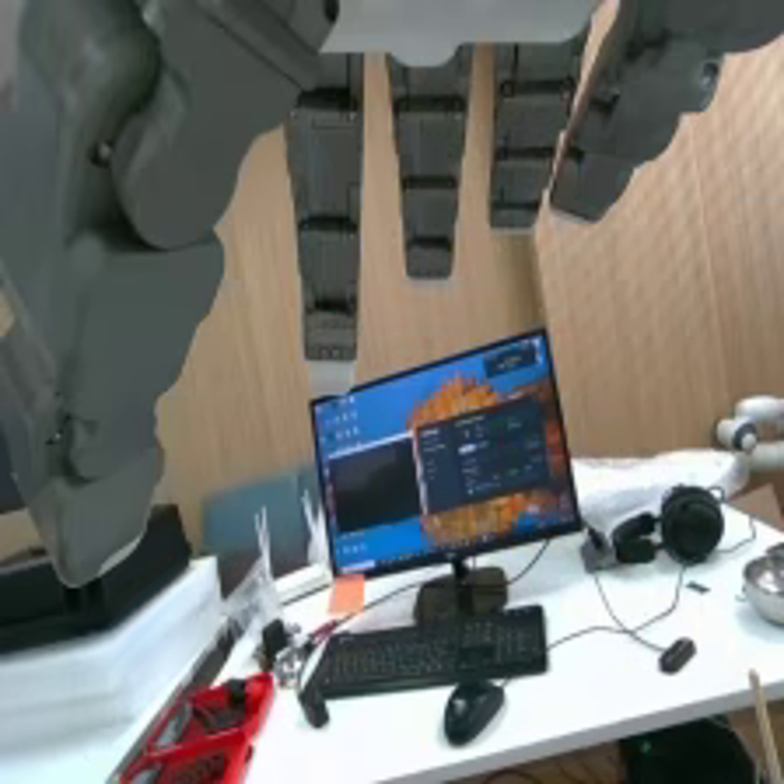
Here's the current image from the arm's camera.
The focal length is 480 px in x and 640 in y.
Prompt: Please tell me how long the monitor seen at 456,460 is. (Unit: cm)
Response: Roughly 54.1 cm.

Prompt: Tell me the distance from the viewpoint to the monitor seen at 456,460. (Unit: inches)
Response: The monitor seen at 456,460 sits about 41.5 in away.

